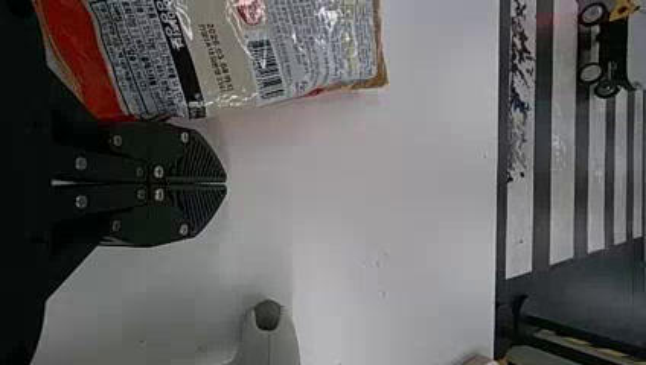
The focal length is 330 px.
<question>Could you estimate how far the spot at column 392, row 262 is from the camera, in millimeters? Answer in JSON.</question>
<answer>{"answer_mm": 311}</answer>
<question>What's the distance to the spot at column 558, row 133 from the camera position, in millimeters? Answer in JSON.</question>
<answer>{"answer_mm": 2628}</answer>
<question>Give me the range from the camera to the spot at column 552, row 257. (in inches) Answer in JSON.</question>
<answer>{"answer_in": 100.6}</answer>
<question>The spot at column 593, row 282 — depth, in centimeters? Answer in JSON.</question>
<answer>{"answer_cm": 320.5}</answer>
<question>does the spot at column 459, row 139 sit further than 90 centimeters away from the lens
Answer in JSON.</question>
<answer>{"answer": false}</answer>
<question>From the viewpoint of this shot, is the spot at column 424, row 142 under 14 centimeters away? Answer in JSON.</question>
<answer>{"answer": false}</answer>
